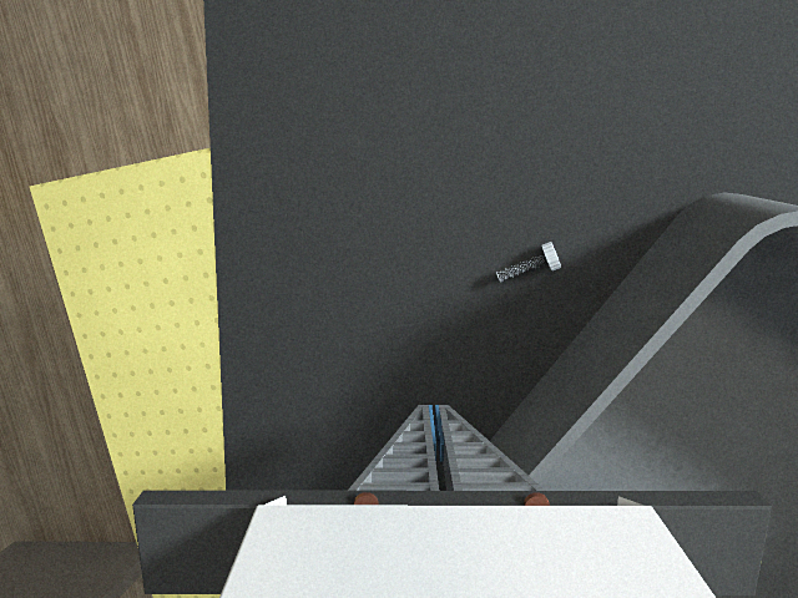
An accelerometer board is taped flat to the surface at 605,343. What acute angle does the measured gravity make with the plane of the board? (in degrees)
0°

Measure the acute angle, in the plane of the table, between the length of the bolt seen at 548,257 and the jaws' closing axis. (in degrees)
25°

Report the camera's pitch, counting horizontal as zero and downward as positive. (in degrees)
70°

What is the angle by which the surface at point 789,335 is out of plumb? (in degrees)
90°

